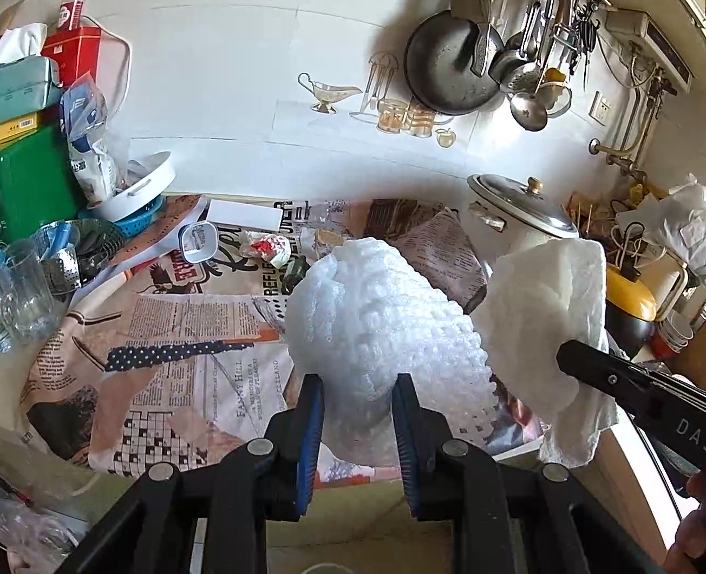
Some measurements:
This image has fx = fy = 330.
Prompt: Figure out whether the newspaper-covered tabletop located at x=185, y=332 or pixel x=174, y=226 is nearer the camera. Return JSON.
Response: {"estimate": "newspaper-covered tabletop located at x=185, y=332"}

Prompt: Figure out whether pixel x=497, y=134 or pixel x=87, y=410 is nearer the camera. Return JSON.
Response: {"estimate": "pixel x=87, y=410"}

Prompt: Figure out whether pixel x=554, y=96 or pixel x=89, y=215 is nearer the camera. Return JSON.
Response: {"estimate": "pixel x=89, y=215"}

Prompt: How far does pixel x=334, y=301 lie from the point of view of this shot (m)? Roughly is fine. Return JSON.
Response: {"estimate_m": 0.14}

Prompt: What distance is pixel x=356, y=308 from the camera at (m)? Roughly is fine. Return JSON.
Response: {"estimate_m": 0.13}

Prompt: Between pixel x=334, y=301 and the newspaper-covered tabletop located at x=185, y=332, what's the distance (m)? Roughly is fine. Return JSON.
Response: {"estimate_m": 0.35}

